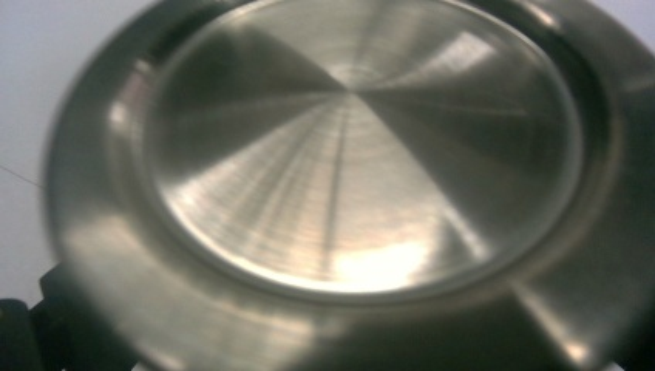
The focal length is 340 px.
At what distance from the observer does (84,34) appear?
0.247 m

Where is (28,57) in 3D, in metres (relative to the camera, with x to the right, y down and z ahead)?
(-0.210, -0.089, 0.235)

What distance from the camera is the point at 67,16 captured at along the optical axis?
0.865 feet

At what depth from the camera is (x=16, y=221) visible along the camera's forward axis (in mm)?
160

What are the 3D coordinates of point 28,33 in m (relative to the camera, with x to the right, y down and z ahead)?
(-0.225, -0.115, 0.253)

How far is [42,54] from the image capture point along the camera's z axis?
9.30 inches

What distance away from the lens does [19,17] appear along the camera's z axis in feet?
0.872

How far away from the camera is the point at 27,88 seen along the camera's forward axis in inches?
8.51

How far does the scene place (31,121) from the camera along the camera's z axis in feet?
0.652

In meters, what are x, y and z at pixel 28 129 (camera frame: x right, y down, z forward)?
(-0.175, -0.033, 0.195)

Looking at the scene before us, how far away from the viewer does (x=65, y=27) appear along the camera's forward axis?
0.255m

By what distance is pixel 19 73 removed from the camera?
226 millimetres
